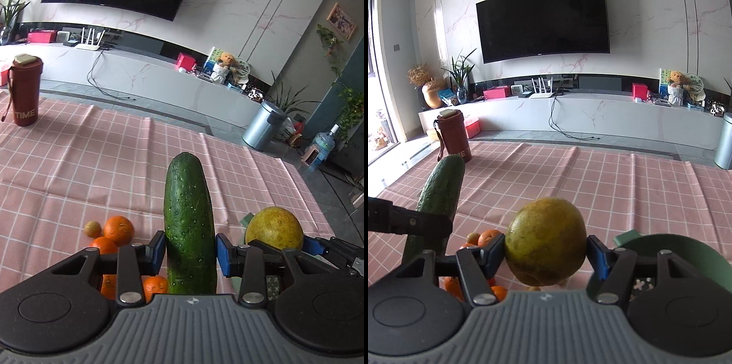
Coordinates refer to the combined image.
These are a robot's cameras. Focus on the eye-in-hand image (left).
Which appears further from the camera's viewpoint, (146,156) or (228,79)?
(228,79)

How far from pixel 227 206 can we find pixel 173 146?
0.691 ft

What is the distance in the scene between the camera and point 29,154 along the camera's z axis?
34.4 centimetres

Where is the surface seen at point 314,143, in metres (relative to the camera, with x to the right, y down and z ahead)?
(1.597, -0.482, 2.129)

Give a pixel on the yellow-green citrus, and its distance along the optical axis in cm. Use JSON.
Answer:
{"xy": [275, 228], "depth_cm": 17.0}

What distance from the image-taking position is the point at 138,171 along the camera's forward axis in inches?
16.80

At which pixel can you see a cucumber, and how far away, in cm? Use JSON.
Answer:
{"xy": [188, 221], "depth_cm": 13.4}

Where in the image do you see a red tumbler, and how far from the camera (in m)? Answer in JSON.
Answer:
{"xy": [26, 91], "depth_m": 0.333}

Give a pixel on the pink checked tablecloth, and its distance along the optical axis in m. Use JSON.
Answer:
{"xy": [51, 173], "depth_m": 0.335}

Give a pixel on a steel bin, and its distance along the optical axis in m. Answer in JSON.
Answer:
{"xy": [264, 126], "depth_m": 1.587}

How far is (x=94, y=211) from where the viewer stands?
1.060ft

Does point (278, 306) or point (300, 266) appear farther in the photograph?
point (300, 266)

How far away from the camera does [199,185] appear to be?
15.0 cm

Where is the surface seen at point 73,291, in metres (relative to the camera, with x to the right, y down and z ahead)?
(-0.037, 0.037, 0.057)

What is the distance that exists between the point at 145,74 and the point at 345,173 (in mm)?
3362

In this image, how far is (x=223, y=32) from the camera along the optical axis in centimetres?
148.6

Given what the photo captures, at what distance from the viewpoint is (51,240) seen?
0.26 m

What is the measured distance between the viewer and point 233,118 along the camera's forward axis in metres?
1.88

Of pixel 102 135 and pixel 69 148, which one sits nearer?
pixel 69 148

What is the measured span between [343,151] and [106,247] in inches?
122.12

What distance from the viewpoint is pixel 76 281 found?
0.06 m

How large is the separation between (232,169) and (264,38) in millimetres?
1742
